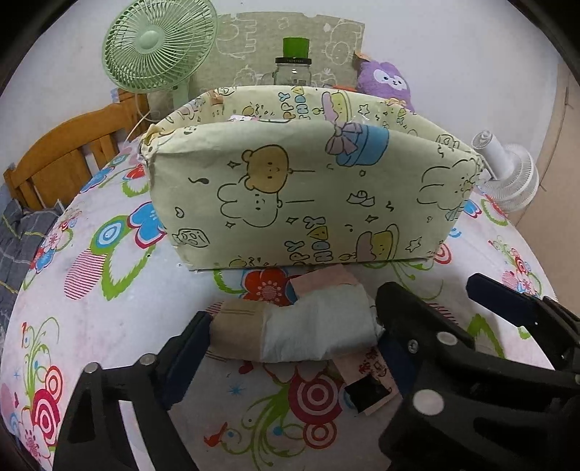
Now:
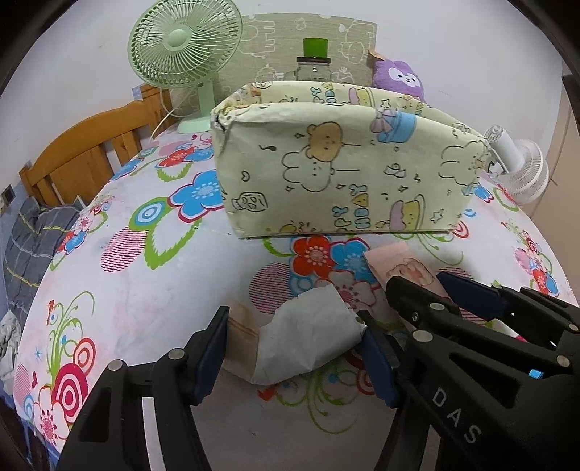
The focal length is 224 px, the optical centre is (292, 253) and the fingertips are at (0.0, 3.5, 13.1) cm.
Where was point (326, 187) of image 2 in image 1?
[274, 221]
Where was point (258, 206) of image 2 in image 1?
[199, 242]
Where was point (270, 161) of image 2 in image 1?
[204, 195]
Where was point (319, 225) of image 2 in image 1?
[272, 260]
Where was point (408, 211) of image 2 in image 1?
[378, 242]
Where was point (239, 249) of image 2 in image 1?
[188, 283]
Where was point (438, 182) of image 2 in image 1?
[416, 209]
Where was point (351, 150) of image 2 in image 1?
[302, 178]
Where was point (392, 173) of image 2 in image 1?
[357, 201]
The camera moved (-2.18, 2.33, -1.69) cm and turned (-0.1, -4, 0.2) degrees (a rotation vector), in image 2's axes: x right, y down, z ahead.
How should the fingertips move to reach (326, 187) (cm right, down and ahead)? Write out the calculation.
In image 1: (274, 221)
Lens distortion: small
With the camera's turn undone = (274, 221) rotated by (0.1, 4, -0.2) degrees = (290, 221)
Shift in x = 290 − 326 = -36 px
Pixels from centre = 290 − 292 = -2 px
Depth = (focal length × move right − pixels from centre × move ahead) ÷ shift = (224 × (-2.18) − (-2) × (-1.69)) ÷ (-36) = (-488.32 − 3.38) ÷ (-36) = -491.7 ÷ (-36) = 13.7 cm
Right of the camera ≈ 2.2 cm
Down from the camera ≈ -4.2 cm
Offset = (right, down, depth) − fingertips = (2.2, -4.2, 13.7) − (0.0, 3.5, 13.1) = (2.2, -7.7, 0.6) cm
Between the fingers? no
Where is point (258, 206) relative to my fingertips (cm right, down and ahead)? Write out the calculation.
In image 1: (199, 242)
Lens distortion: too large to triangulate
Depth by eye ≈ 13.7 cm
Right of the camera = (x − centre x) × depth ÷ focal length = (258 − 292) × 13.7 ÷ 224 = -2.1 cm
Down from the camera = (y − centre y) × depth ÷ focal length = (206 − 253) × 13.7 ÷ 224 = -2.9 cm
Offset = (right, down, depth) − fingertips = (-2.1, -2.9, 13.7) − (0.0, 3.5, 13.1) = (-2.1, -6.4, 0.6) cm
Between the fingers? no
